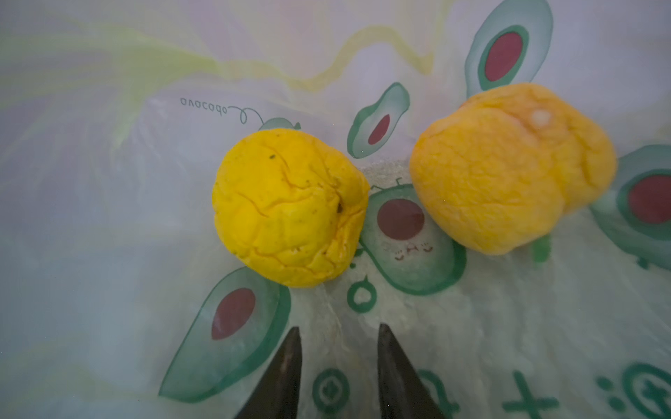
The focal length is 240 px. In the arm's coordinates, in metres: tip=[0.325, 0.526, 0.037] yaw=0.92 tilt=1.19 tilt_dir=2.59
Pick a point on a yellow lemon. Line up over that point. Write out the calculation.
Yellow lemon: at (288, 207)
Going straight down, the gripper lands at: (342, 346)
Offset right in the image ≈ -0.007 m
Offset up in the image ≈ 0.035 m
Image right, in the arm's axes = (cos(yaw), sin(yaw)) = (cos(0.92), sin(0.92)) = (0.606, 0.796)
Image up, in the arm's axes = (-sin(yaw), cos(yaw)) = (-0.796, 0.606)
Move = offset right · image right + offset up · image up = -0.007 · (0.606, 0.796) + 0.035 · (-0.796, 0.606) = (-0.032, 0.016) m
New position = tip + move = (0.325, 0.526) + (-0.032, 0.016) = (0.293, 0.542) m
Distance to move = √((-0.032)² + 0.016²) = 0.036 m
Lined up already (within 0.02 m)? 0.036 ≥ 0.02, so no
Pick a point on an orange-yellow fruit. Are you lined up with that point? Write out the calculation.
Orange-yellow fruit: at (509, 167)
Going straight down, the gripper lands at: (342, 346)
Offset right in the image ≈ 0.071 m
Offset up in the image ≈ 0.038 m
Image right, in the arm's axes = (cos(yaw), sin(yaw)) = (cos(0.92), sin(0.92)) = (0.606, 0.796)
Image up, in the arm's axes = (-sin(yaw), cos(yaw)) = (-0.796, 0.606)
Move = offset right · image right + offset up · image up = 0.071 · (0.606, 0.796) + 0.038 · (-0.796, 0.606) = (0.013, 0.080) m
New position = tip + move = (0.325, 0.526) + (0.013, 0.080) = (0.338, 0.606) m
Distance to move = √(0.013² + 0.080²) = 0.081 m
Lined up (within 0.02 m)? 0.081 ≥ 0.02, so no
